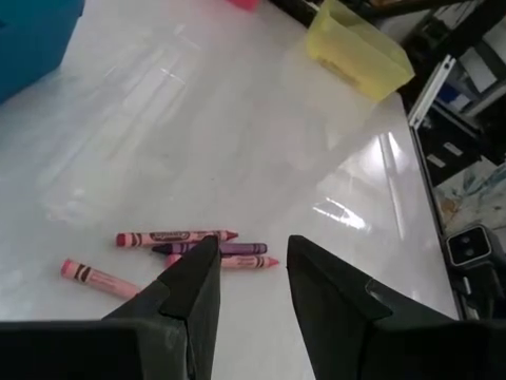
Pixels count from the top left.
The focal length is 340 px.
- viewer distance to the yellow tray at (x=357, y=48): 56.6 centimetres
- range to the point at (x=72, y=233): 19.9 centimetres
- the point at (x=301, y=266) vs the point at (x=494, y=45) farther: the point at (x=494, y=45)
